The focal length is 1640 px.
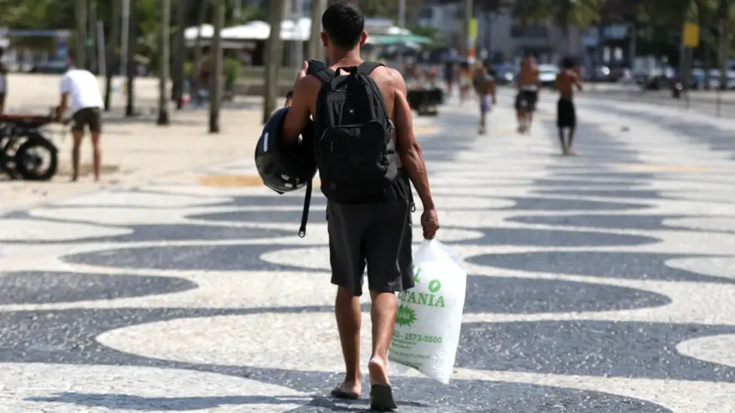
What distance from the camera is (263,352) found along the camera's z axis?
24.3 feet

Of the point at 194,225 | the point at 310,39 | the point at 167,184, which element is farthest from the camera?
the point at 310,39

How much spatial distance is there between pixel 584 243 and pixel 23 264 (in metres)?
4.21

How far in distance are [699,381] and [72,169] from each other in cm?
1516

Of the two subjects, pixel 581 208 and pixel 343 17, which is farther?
pixel 581 208

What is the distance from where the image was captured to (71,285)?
31.6 ft

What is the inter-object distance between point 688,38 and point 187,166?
151 ft

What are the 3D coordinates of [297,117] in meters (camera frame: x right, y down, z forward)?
(-0.26, -0.33, 6.09)

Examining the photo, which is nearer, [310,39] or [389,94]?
[389,94]

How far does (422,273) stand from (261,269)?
441 centimetres

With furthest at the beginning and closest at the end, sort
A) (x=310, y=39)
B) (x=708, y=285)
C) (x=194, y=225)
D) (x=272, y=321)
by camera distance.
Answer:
(x=310, y=39) > (x=194, y=225) > (x=708, y=285) > (x=272, y=321)

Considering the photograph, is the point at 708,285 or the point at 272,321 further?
the point at 708,285

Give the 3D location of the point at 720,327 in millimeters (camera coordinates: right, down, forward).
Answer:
(1782, 609, 8258)

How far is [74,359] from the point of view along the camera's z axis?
7.14 meters

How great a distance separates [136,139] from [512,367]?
23.6 meters

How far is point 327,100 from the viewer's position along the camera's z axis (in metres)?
5.91

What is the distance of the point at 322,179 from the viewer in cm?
602

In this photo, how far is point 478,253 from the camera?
455 inches

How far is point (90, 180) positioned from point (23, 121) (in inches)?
44.6

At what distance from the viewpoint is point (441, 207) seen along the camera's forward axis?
15453 millimetres

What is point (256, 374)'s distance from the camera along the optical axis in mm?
6840

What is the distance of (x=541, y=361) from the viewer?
7250 millimetres

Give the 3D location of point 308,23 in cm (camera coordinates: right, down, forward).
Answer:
(-213, -659, 5884)
